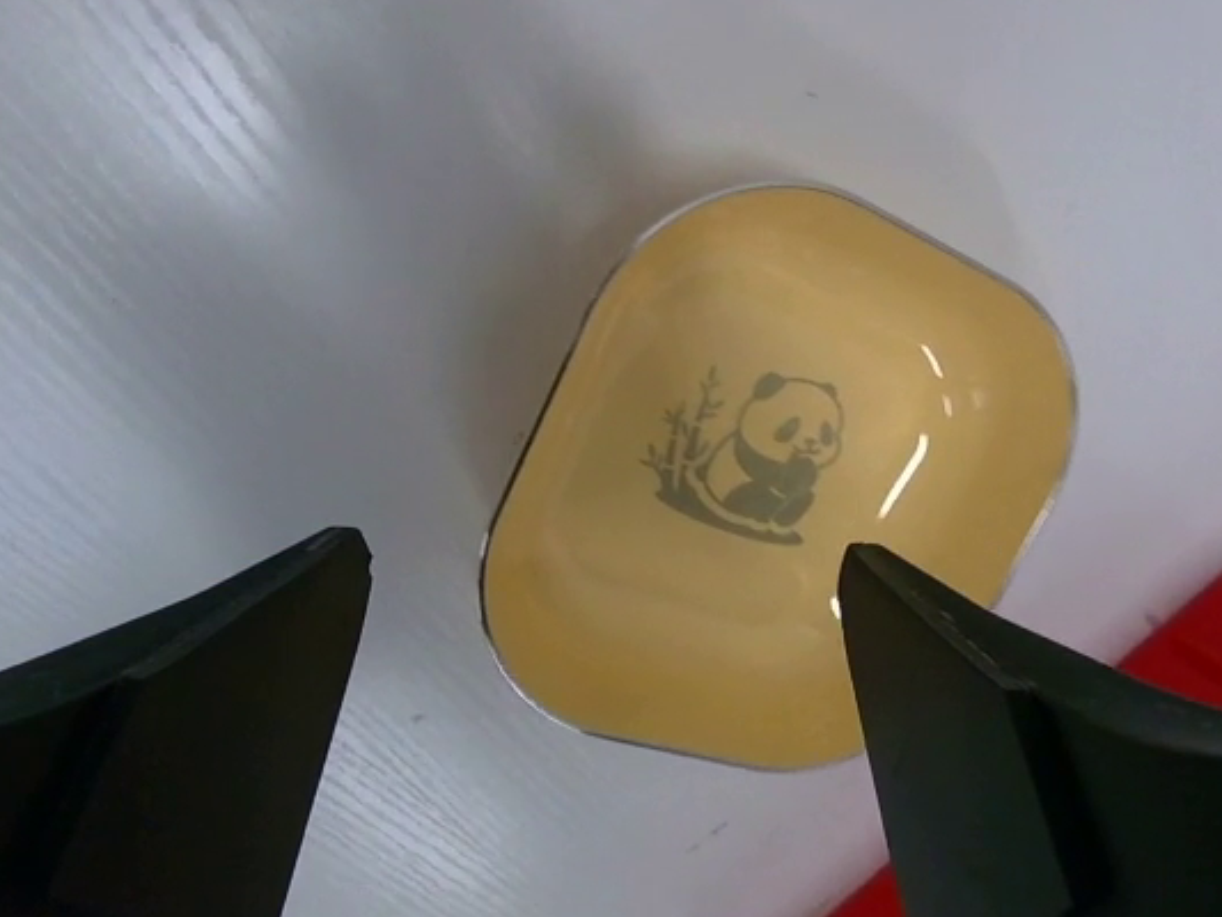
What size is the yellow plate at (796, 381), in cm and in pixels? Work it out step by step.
Physical size ≈ 14.4 cm
Edges: (651, 744), (908, 230)
Size in pixels = √((908 − 651)² + (744 − 230)²) = 575 px
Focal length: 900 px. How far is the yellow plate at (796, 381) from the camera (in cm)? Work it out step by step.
Depth = focal length × physical size ÷ size in pixels = 900 × 14.4 ÷ 575 = 22.5 cm
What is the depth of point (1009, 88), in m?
0.236
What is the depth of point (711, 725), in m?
0.248
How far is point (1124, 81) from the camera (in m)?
0.246
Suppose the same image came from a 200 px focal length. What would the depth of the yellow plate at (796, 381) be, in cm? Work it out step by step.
Depth = focal length × physical size ÷ size in pixels = 200 × 14.4 ÷ 575 = 5.0 cm
